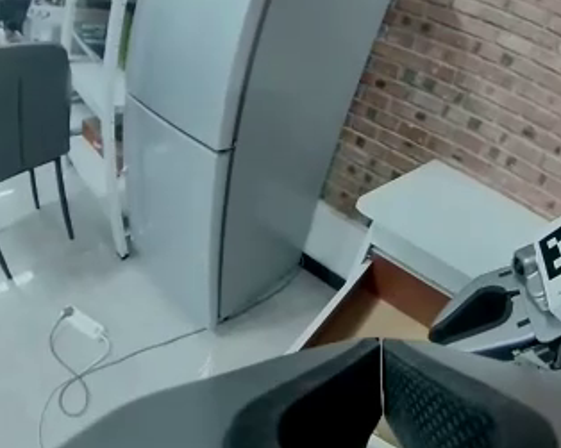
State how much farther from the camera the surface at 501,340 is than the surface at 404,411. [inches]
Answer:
3.6
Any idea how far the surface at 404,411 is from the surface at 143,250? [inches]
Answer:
48.6
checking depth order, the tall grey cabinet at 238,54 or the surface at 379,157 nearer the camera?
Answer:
tall grey cabinet at 238,54
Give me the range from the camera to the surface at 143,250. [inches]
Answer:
45.4
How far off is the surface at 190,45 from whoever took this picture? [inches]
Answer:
21.9
